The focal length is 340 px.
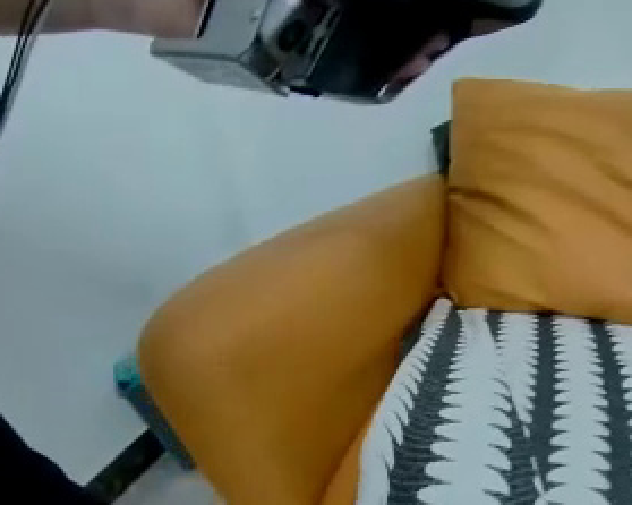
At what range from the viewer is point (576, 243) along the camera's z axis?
39.2 centimetres

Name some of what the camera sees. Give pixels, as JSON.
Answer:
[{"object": "cushions", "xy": [596, 204]}, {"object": "orange sofa", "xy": [291, 367]}]

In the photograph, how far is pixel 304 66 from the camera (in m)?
0.219

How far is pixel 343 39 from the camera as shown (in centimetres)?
20.6

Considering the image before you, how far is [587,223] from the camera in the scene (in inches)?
15.52

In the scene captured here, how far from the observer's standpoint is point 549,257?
0.407 metres
